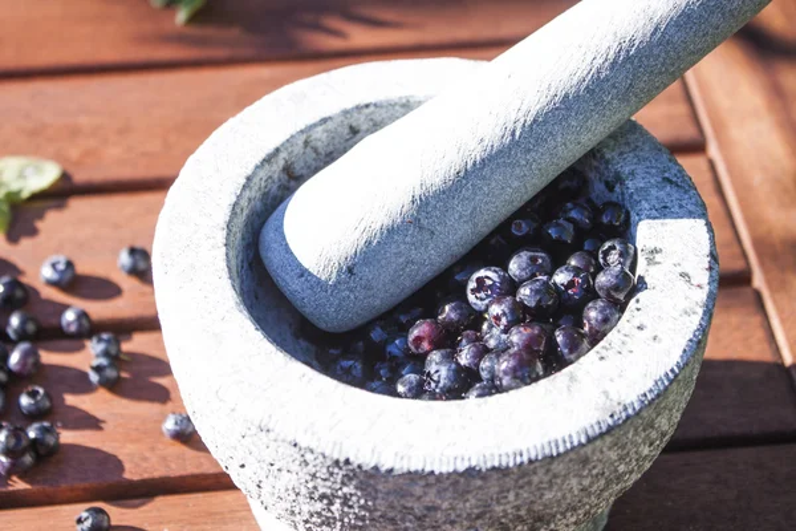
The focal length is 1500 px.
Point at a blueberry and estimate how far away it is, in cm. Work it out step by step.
Pixel: (518, 369)
Opposite edges: (495, 377), (540, 361)
Size in pixels = √((540 − 495)² + (377 − 361)²) = 48 px
Physical size ≈ 1.1 cm
Distance = focal length × physical size / size in pixels = 1500 × 1.1 / 48 = 34.4 cm
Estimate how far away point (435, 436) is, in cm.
32.6
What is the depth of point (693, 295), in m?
0.350
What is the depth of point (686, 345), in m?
0.340
